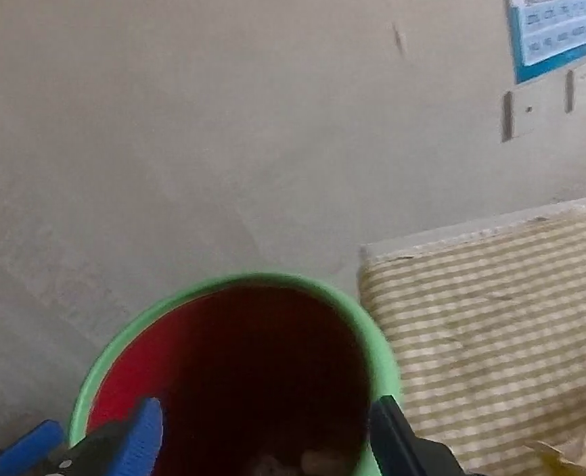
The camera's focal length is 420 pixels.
Prompt: What's the z-distance of the point at 452,316 from the camera?
A) 271 mm B) 131 mm
Response: A) 271 mm

Prompt: Is the point at 492,203 further away from the camera than the point at 487,74?
A) No B) Yes
Response: B) Yes

Prompt: For this image, determine the depth of the point at 192,218.
A) 804 mm B) 1381 mm C) 469 mm D) 273 mm
Response: C) 469 mm

Prompt: Tell me the distance from the viewpoint to the point at 411,330.
A) 273 mm B) 846 mm C) 480 mm
Response: A) 273 mm

Prompt: I'd like the distance from the camera to the point at 525,261.
A) 1022 mm B) 1950 mm C) 536 mm D) 281 mm
Response: D) 281 mm

Prompt: What's the straight distance from the point at 452,316 over to the point at 411,330?
A) 65 mm B) 31 mm
Response: B) 31 mm

Prompt: Guess how far the point at 438,196 is from the lens.
A) 2887 mm B) 610 mm C) 1327 mm D) 6280 mm
Response: B) 610 mm

